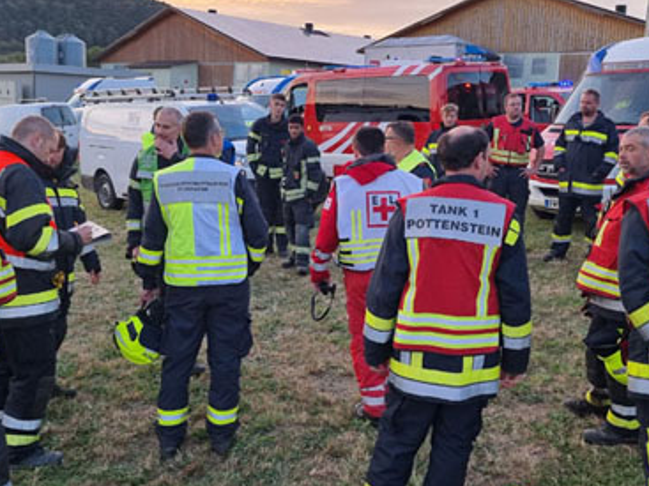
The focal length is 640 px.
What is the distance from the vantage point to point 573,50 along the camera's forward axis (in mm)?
31057

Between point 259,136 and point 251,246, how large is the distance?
15.6ft

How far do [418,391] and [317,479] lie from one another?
1.29 meters

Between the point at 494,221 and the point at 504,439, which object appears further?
the point at 504,439

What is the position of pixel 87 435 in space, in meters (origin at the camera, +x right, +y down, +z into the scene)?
(-1.59, 1.29, 4.41)

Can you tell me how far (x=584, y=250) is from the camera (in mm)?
9045

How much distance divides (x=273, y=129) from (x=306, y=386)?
4334 millimetres

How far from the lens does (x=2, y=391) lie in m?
4.14

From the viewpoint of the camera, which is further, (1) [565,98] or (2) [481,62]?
(1) [565,98]

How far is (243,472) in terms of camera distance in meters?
3.91

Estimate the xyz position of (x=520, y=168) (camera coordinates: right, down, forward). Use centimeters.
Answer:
(274, -104, 881)

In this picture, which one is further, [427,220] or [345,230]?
[345,230]

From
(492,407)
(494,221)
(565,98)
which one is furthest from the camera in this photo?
(565,98)

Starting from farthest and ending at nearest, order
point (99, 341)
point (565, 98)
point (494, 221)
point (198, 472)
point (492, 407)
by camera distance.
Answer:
1. point (565, 98)
2. point (99, 341)
3. point (492, 407)
4. point (198, 472)
5. point (494, 221)

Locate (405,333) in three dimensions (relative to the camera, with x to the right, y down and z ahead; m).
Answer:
(0.37, 0.41, 2.89)

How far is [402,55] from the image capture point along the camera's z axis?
28.7 meters

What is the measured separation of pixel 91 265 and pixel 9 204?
1.27 metres

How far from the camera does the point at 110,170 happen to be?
11.9 meters

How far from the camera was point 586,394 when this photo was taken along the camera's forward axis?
4742mm

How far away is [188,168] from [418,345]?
181 cm

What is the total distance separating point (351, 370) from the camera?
5419mm

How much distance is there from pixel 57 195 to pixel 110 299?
3335 millimetres

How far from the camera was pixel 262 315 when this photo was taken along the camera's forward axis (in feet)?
22.2
